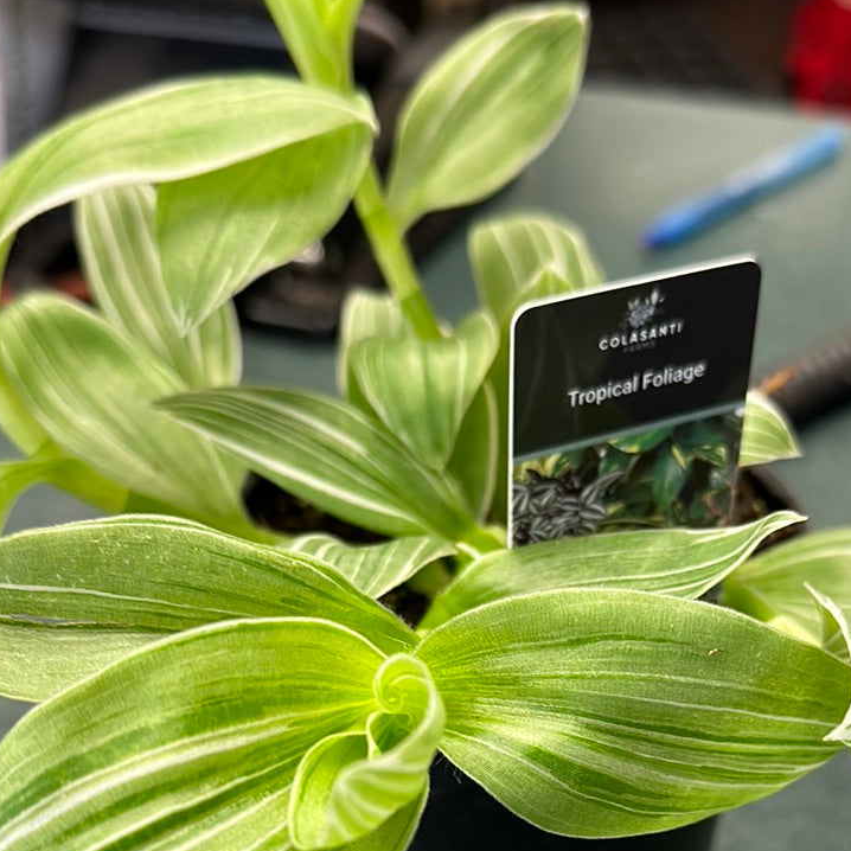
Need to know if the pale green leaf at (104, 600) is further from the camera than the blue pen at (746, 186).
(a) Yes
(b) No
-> (b)
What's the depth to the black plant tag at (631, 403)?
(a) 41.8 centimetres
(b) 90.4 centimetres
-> (a)
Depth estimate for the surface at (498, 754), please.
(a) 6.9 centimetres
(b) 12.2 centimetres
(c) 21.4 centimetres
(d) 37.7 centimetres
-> (d)
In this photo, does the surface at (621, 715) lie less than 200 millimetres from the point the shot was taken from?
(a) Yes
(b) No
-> (b)
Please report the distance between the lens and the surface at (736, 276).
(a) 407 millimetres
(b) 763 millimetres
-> (a)
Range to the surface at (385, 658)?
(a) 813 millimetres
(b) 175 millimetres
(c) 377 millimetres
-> (c)
